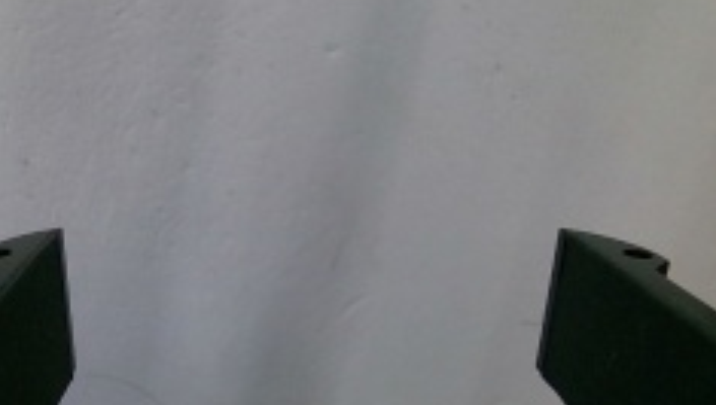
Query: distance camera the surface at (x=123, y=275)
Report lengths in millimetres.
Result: roughly 210 mm
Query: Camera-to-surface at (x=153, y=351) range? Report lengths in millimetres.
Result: roughly 213 mm
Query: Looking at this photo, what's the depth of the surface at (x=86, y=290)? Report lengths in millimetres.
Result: roughly 209 mm
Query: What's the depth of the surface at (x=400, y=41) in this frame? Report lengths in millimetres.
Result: roughly 212 mm
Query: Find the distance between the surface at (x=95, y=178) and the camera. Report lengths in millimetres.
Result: roughly 207 mm
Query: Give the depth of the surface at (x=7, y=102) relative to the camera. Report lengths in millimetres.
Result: roughly 202 mm
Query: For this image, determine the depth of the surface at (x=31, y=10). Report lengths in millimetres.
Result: roughly 200 mm
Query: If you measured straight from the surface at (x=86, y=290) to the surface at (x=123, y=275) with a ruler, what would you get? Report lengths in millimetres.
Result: roughly 14 mm
